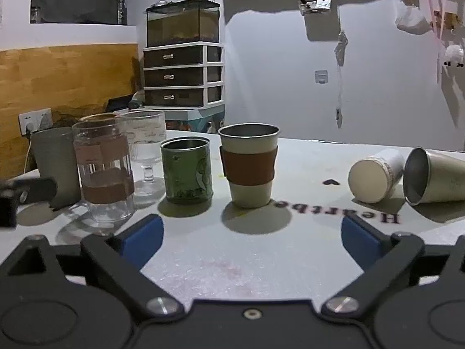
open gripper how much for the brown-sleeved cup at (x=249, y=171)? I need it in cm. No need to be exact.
7 centimeters

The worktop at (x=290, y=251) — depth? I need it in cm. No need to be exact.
31 centimeters

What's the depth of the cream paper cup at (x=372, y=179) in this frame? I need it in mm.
400 millimeters

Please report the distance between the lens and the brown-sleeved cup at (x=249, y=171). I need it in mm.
399 millimeters

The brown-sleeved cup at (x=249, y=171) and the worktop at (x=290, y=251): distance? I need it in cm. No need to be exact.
12 centimeters

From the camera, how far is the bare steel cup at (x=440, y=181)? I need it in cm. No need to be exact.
35 centimeters

